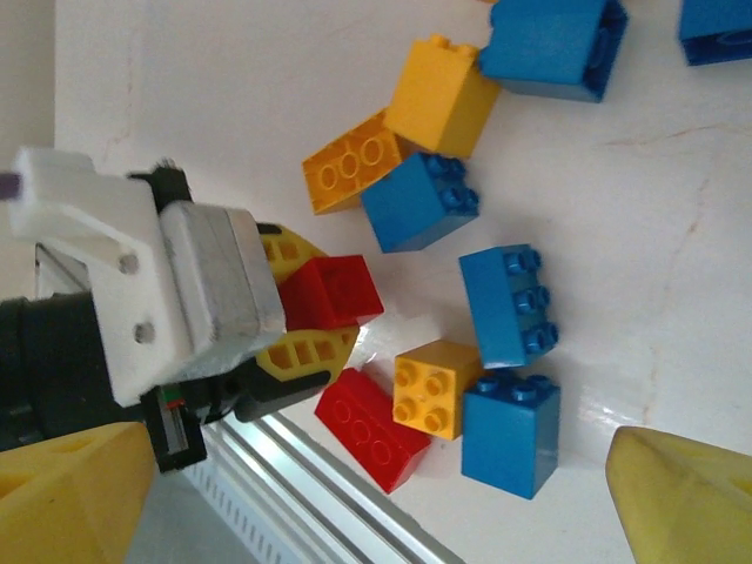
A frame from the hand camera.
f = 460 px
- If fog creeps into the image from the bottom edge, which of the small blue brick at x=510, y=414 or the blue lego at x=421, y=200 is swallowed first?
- the small blue brick
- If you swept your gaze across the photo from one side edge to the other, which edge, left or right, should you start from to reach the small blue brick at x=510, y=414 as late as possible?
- left
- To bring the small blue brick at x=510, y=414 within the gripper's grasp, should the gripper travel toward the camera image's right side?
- yes
